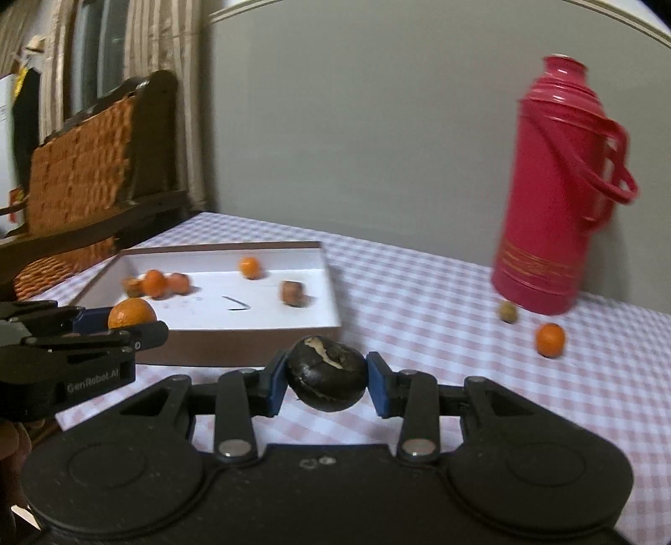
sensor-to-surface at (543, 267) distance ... 349 mm
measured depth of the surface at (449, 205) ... 522 mm
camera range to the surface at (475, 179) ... 480 mm
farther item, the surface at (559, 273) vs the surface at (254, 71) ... the surface at (254, 71)
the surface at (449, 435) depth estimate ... 205 mm
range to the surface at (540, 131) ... 288 mm
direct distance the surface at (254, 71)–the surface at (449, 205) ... 521 mm
